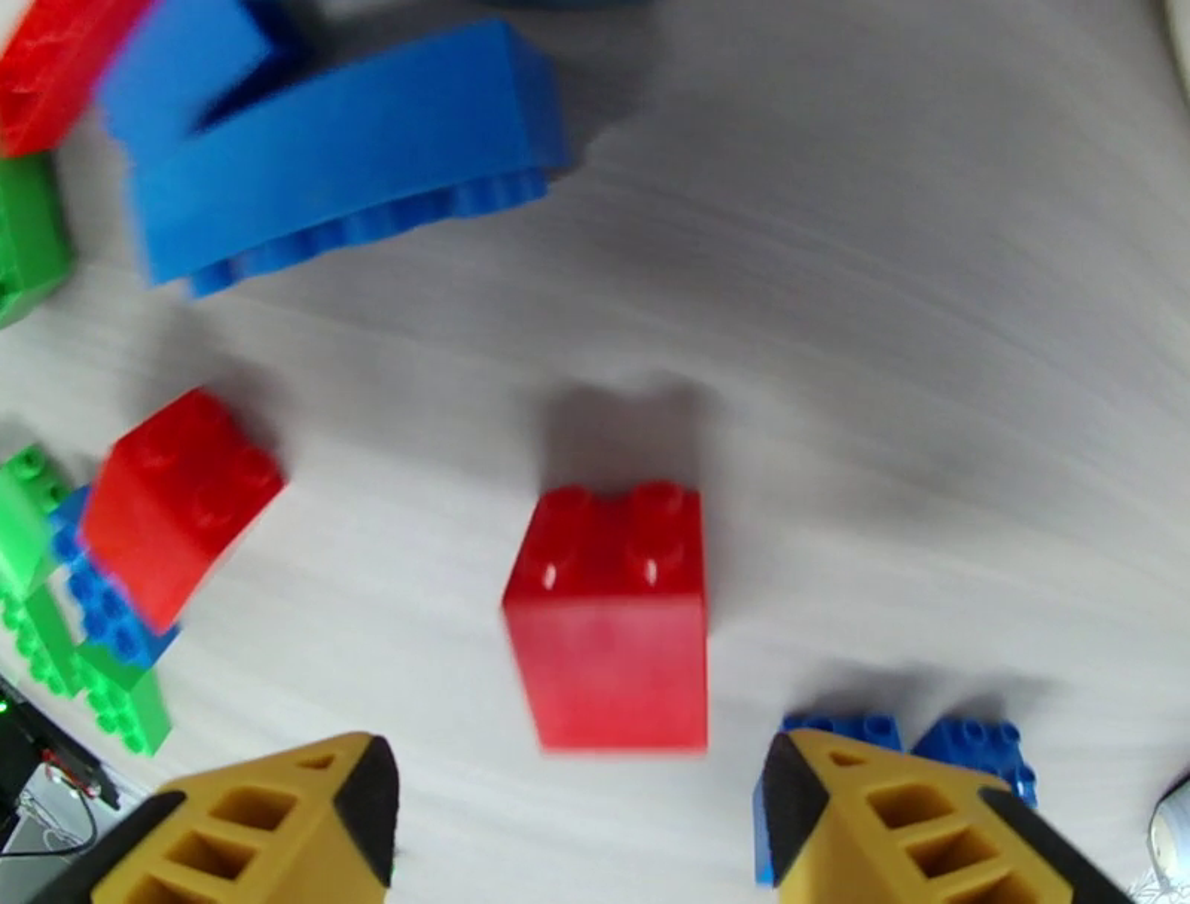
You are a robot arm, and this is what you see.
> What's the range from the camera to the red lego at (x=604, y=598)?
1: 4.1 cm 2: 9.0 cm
2
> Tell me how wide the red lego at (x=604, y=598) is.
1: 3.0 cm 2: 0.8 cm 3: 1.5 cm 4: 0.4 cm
1
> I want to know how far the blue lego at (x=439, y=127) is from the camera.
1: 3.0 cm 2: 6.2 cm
2
